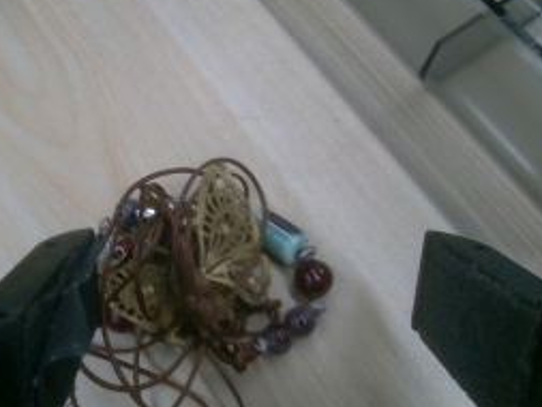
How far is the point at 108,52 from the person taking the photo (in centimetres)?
15.1

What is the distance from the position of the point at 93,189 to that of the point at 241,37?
0.069 metres

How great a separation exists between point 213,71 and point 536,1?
0.103m

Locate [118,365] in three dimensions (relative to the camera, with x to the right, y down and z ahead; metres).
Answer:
(-0.040, 0.043, 0.118)

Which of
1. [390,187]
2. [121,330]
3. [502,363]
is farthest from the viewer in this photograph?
[390,187]

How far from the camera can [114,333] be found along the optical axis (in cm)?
12.1

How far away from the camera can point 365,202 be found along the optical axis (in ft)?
0.448

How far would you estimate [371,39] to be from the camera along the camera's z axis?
154 mm

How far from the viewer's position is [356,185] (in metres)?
0.138

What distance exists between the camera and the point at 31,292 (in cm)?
6.4

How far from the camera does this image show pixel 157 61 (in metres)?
0.151

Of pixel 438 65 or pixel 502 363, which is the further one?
pixel 438 65

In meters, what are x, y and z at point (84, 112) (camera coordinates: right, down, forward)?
(-0.060, -0.029, 0.144)

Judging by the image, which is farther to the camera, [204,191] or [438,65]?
[438,65]

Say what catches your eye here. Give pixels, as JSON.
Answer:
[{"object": "tangled corded necklace", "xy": [206, 279]}]

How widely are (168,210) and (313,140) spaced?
0.162ft

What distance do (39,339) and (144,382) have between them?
0.203 ft

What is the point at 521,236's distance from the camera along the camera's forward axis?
134mm
